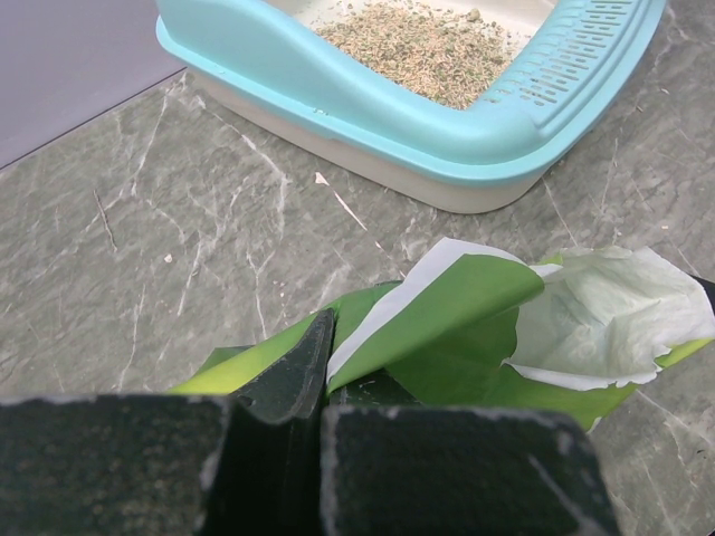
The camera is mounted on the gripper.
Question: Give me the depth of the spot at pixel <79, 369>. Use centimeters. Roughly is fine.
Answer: Somewhere near 41 cm.

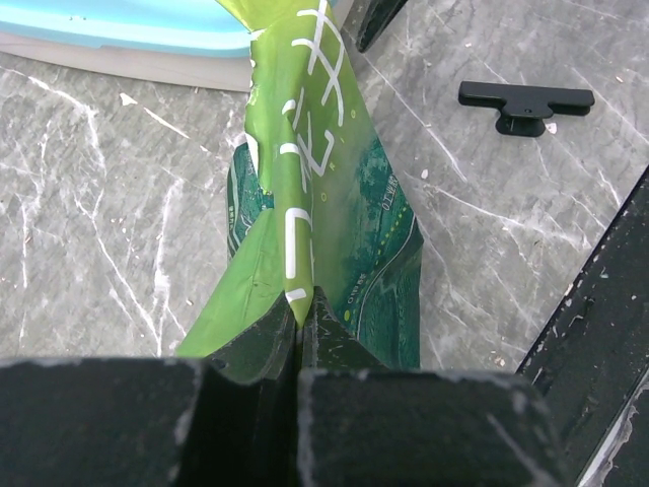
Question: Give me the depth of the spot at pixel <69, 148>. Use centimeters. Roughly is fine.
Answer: Somewhere near 38 cm.

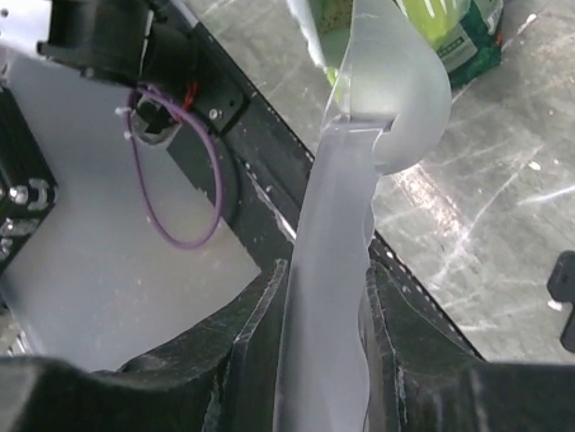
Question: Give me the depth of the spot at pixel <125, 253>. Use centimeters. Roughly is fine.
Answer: Somewhere near 62 cm.

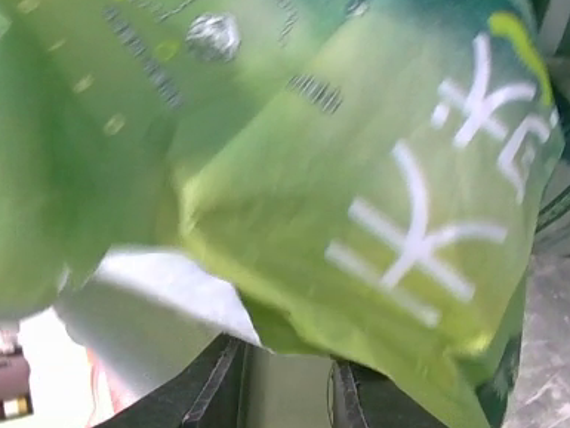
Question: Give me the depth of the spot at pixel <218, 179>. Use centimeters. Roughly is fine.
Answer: Somewhere near 11 cm.

